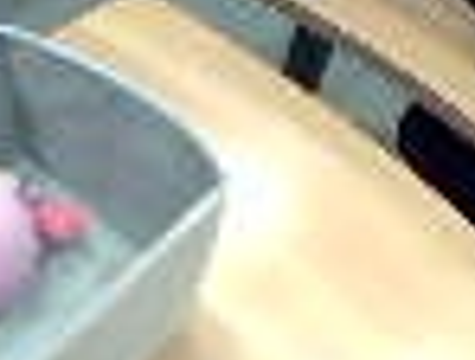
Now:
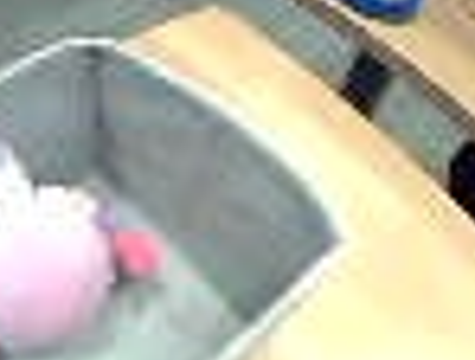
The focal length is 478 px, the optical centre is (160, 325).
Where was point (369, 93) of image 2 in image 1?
[313, 68]
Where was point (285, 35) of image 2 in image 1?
[229, 21]
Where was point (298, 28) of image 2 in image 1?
[246, 14]
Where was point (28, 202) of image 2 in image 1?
out of view
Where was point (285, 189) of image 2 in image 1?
[180, 140]
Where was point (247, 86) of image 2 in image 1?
[172, 62]
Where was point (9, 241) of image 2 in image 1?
out of view
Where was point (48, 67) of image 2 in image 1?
out of view
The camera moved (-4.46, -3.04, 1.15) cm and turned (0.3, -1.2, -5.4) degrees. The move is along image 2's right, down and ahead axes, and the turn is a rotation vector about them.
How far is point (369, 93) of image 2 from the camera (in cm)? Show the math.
In image 1: (313, 68)
Lens distortion: too large to triangulate
Estimated depth ≈ 89.8 cm
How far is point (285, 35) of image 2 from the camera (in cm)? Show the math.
In image 1: (229, 21)
Lens distortion: too large to triangulate
Estimated depth ≈ 167.0 cm
